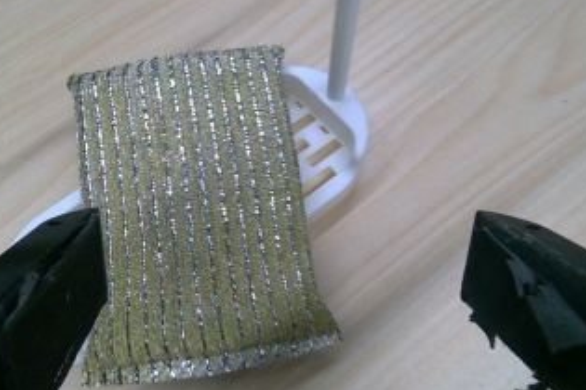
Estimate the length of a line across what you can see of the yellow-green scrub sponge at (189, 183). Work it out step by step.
Physical size ≈ 12.9 cm
Opposite edges: (174, 57), (213, 372)
Size in pixels = sqrt((213 - 174)^2 + (372 - 57)^2) = 317 px
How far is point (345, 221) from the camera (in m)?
0.180
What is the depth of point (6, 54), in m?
0.233
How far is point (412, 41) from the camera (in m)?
0.211
